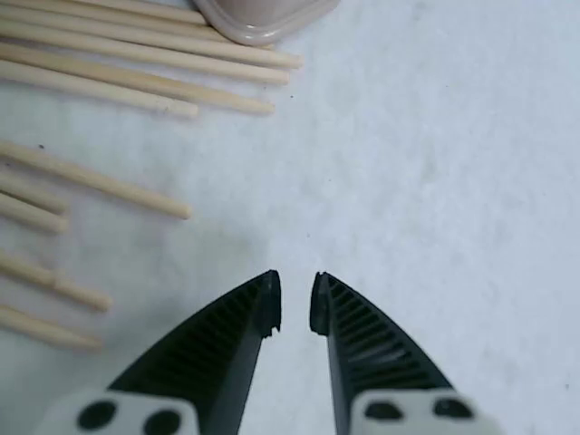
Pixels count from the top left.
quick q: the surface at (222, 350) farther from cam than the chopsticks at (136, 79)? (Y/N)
N
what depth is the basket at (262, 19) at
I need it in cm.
20.1 cm
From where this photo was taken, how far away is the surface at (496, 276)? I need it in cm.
25.3 cm
